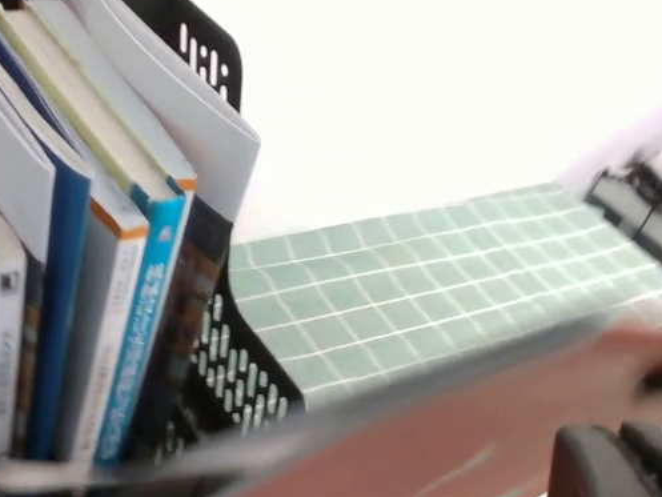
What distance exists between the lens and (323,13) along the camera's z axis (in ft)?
2.32

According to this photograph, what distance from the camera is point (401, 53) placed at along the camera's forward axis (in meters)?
0.80

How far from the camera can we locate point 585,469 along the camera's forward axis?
0.328 feet

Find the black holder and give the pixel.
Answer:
(223, 55)

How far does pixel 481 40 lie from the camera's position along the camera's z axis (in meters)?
0.86

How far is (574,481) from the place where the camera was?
0.10 meters

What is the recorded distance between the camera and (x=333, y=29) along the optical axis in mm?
726

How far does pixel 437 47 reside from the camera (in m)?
0.82

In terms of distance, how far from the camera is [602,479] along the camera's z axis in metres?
0.10

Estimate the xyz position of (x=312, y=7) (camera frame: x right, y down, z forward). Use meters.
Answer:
(-0.016, -0.204, 0.694)

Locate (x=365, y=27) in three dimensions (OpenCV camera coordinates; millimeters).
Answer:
(31, -201, 748)
